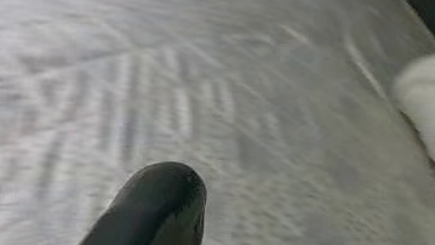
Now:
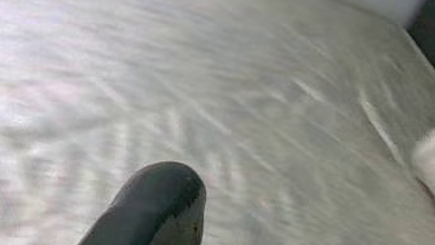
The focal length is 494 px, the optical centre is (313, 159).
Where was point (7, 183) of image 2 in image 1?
[27, 97]
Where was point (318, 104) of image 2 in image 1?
[304, 47]
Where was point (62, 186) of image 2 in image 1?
[73, 101]
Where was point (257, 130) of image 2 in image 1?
[246, 65]
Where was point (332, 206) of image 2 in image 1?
[315, 127]
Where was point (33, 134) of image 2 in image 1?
[46, 61]
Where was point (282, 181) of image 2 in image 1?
[269, 106]
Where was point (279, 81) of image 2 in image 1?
[267, 26]
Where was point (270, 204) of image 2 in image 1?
[258, 123]
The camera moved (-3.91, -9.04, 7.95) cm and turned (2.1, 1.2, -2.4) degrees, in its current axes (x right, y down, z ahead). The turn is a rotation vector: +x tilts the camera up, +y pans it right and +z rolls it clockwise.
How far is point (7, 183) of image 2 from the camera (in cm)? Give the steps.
Match in image 1: (27, 97)
Lens distortion: small
Without the rotation = (27, 97) rotated by (-2.1, -1.2, 2.4) degrees = (17, 102)
Parallax in y = 102 - 183 = -81 px
Pixels from centre = 102 - 159 = -57 px
Depth = (focal length * move down - pixels from centre * move ahead) / parallax = (494 * (-9.04) - (-57) * 7.95) / (-81) = (-4465.76 - (-453.15)) / (-81) = -4012.61 / (-81) = 49.5 cm
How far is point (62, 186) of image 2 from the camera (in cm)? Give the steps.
Match in image 1: (73, 101)
Lens distortion: small
Without the rotation = (73, 101) rotated by (-2.1, -1.2, 2.4) degrees = (63, 109)
Parallax in y = 109 - 186 = -77 px
Pixels from centre = 109 - 159 = -50 px
Depth = (focal length * move down - pixels from centre * move ahead) / parallax = (494 * (-9.04) - (-50) * 7.95) / (-77) = (-4465.76 - (-397.5)) / (-77) = -4068.26 / (-77) = 52.8 cm
